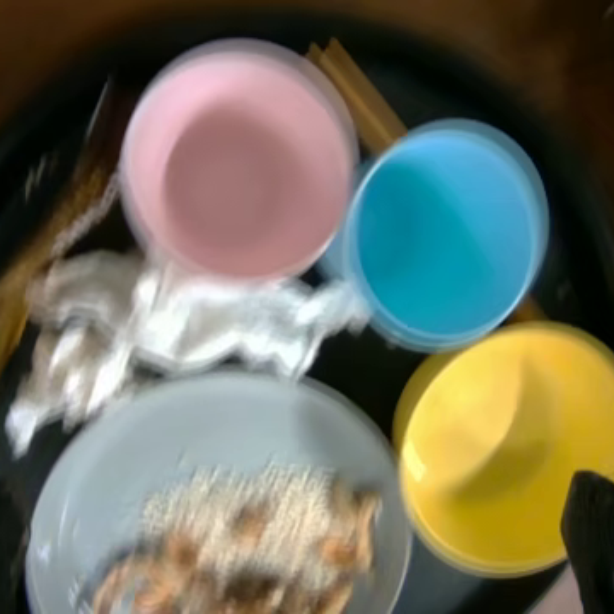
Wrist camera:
Q: To be placed on the grey plate at 227,420, does the foil wrapper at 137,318 have to go down or up in the frame?
A: down
Q: Along the horizontal axis of the image, is the close pink cup left or right of the foil wrapper?
A: right
Q: To place the close pink cup at the grey plate at 227,420, would a person move it down or up in the picture?
A: down
Q: Quick one: left or right to line the gripper up with the grey plate at 227,420?
A: left
Q: Would the fingertips stop short of the grey plate at 227,420 with the gripper advancing 8 in?
A: no
